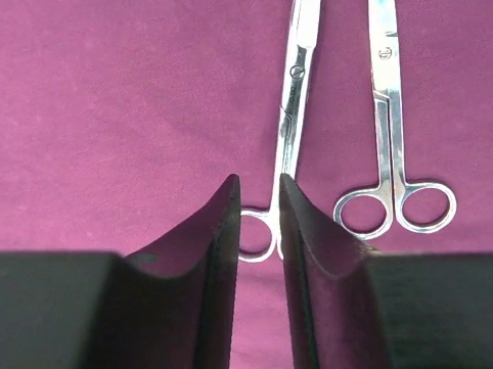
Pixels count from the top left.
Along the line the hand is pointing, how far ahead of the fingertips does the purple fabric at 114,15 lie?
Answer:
About 4.6 cm.
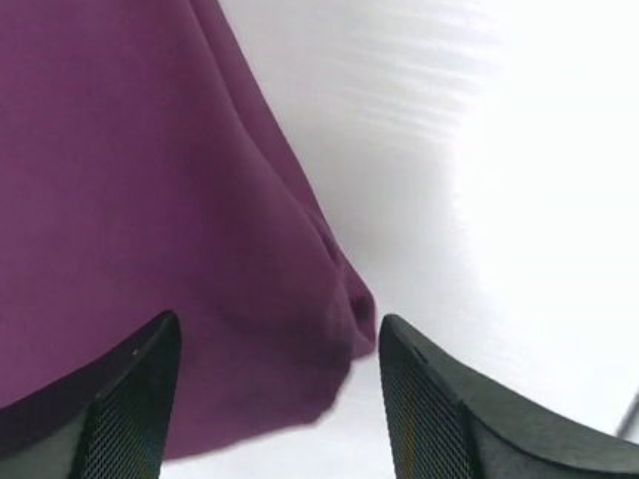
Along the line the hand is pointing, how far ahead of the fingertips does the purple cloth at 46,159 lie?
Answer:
About 4.5 cm.
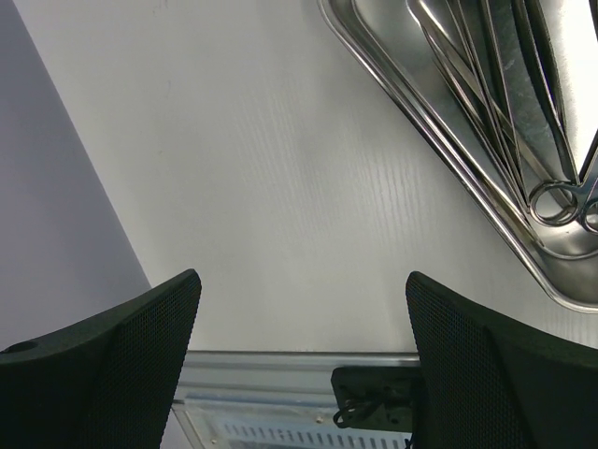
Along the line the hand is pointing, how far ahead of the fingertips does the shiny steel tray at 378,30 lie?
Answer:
About 13.5 cm.
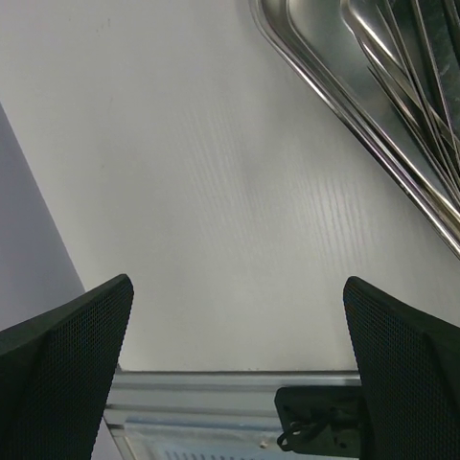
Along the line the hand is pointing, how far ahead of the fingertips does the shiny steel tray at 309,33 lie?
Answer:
About 14.3 cm.
